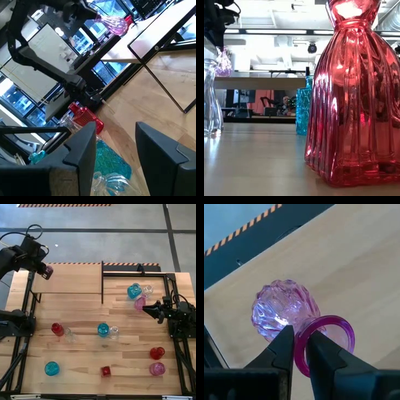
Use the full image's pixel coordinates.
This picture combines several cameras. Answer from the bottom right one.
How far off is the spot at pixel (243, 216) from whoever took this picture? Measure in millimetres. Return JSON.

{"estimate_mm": 1307}

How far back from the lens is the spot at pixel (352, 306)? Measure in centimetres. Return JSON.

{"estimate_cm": 22.5}

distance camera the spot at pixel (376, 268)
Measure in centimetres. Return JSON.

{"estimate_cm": 23.3}

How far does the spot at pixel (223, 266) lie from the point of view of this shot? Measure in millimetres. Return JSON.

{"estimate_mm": 1223}

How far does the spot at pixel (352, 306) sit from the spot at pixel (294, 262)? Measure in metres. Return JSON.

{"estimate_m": 0.092}

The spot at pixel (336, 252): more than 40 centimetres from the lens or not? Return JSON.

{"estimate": false}

